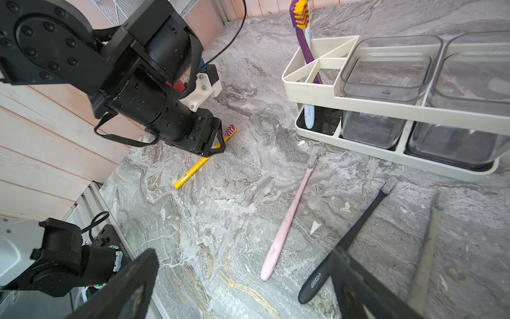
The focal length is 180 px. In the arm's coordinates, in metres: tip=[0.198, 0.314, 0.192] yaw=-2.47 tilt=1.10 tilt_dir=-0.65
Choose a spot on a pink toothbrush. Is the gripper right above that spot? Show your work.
Pink toothbrush: pixel (290, 215)
Spot straight below the gripper: (305, 273)
Gap right in the image: about -0.008 m
Gap up in the image: about 0.069 m
Image right, in the arm's axes = (cos(yaw), sin(yaw)) = (cos(-2.47), sin(-2.47)) = (-0.783, -0.622)
Image up, in the arm's axes = (-sin(yaw), cos(yaw)) = (0.622, -0.783)
Move = gap right * image right + gap up * image up = -0.008 * (-0.783, -0.622) + 0.069 * (0.622, -0.783) = (0.049, -0.049) m
Goal = tip + move = (0.198, 0.314) + (0.049, -0.049) = (0.247, 0.265) m
Distance to move = sqrt(0.049^2 + (-0.049)^2) = 0.069 m
Lined up (within 0.02 m)? 0.069 >= 0.02, so no
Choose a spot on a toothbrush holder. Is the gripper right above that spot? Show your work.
Toothbrush holder: pixel (309, 89)
Spot straight below the gripper: (305, 273)
Gap right in the image: about 0.056 m
Gap up in the image: about 0.181 m
Image right, in the arm's axes = (cos(yaw), sin(yaw)) = (cos(-2.47), sin(-2.47)) = (-0.783, -0.622)
Image up, in the arm's axes = (-sin(yaw), cos(yaw)) = (0.622, -0.783)
Move = gap right * image right + gap up * image up = 0.056 * (-0.783, -0.622) + 0.181 * (0.622, -0.783) = (0.069, -0.177) m
Goal = tip + move = (0.198, 0.314) + (0.069, -0.177) = (0.267, 0.137) m
Distance to move = sqrt(0.069^2 + (-0.177)^2) = 0.190 m
Lined up (within 0.02 m)? 0.190 >= 0.02, so no
